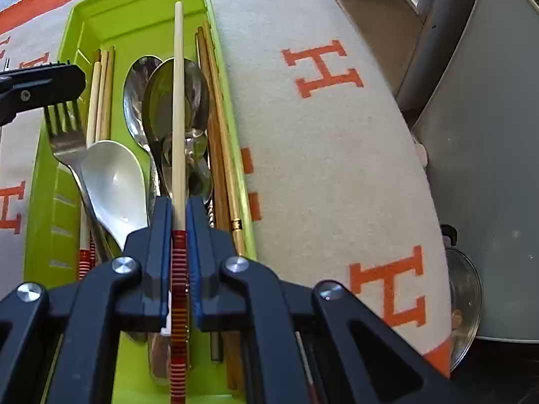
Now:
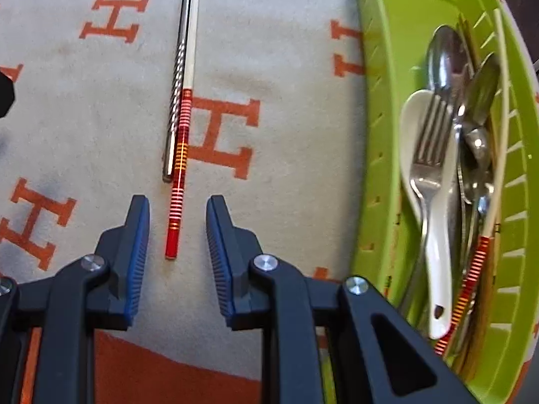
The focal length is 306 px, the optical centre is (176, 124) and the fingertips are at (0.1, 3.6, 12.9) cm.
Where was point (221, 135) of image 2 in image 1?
[8, 210]
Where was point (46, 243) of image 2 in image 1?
out of view
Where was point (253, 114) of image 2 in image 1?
[21, 191]
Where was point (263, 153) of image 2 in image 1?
[25, 215]
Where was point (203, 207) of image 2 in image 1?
[3, 255]
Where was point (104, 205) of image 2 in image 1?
out of view
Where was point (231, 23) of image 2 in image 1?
[16, 130]
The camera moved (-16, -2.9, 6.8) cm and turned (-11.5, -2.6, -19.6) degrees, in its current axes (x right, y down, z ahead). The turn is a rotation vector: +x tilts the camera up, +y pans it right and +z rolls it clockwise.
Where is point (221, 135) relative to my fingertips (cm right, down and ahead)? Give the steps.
Match in image 1: (8, 210)
Lens distortion: too large to triangulate
Depth: about 16.0 cm
Right of the camera = (x - centre x) * depth / focal length = (221 - 176) * 16.0 / 306 = 2.4 cm
Down from the camera = (y - centre y) * depth / focal length = (135 - 124) * 16.0 / 306 = 0.6 cm
From the fingertips = (right, down, depth) - fingertips = (2.4, 0.6, 16.0) - (0.1, 3.6, 12.9) = (2.3, -3.0, 3.1) cm
Between the fingers? no
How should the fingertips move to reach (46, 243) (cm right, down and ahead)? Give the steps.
Match in image 1: out of view, so can't triangulate
Depth: about 15.3 cm
Right of the camera: about -7.4 cm
Down from the camera: about 6.7 cm
From the fingertips = (right, down, depth) - fingertips = (-7.4, 6.7, 15.3) - (0.1, 3.6, 12.9) = (-7.5, 3.1, 2.4) cm
Between the fingers? no
